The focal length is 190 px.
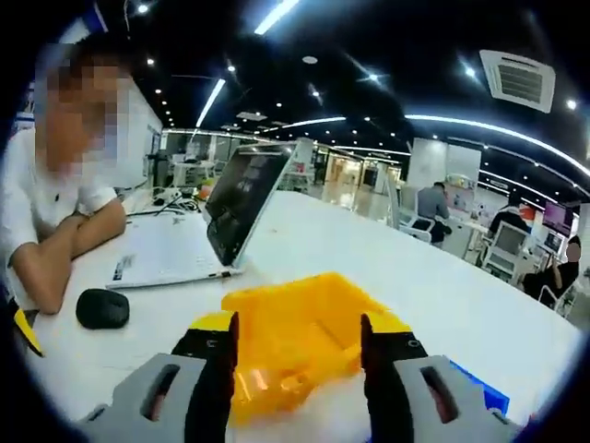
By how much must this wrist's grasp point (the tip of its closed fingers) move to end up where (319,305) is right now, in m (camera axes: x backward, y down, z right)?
(-0.115, 0.055, 0.016)

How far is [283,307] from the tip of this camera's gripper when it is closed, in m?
0.097

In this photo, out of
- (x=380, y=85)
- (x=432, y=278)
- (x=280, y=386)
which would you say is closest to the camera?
(x=280, y=386)

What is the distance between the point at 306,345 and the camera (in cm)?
20.9

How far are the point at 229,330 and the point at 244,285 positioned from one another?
0.249 metres

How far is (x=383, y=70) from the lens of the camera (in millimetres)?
2024

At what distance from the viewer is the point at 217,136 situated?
180.74 inches

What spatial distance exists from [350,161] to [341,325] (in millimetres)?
4823

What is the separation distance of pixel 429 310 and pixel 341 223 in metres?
0.546

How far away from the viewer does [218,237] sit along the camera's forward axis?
38.4 centimetres

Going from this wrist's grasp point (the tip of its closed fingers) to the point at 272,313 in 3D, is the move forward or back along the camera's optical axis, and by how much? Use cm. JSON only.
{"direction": "forward", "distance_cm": 7.4}

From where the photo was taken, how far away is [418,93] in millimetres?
2243

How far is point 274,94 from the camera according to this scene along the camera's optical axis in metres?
3.521

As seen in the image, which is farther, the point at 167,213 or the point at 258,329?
the point at 167,213

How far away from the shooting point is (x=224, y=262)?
0.327 m

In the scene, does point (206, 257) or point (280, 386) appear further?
point (206, 257)

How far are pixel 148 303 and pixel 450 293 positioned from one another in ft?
2.019

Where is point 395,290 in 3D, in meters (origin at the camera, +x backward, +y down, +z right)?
(-0.361, 0.142, 0.206)

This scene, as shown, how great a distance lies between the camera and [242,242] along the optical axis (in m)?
0.321

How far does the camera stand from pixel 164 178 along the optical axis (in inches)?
31.01

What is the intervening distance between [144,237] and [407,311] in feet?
1.953

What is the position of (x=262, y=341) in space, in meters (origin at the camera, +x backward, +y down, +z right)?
(-0.196, 0.138, -0.043)

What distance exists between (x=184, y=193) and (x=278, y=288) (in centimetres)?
80.4

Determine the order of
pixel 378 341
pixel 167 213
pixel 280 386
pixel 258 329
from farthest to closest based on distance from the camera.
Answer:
pixel 167 213 > pixel 258 329 > pixel 280 386 > pixel 378 341

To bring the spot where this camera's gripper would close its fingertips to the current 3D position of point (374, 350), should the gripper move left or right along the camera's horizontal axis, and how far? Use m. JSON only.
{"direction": "right", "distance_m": 0.022}

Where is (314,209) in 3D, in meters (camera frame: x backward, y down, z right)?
(-1.004, -0.074, 0.080)

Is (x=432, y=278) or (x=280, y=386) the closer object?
(x=280, y=386)
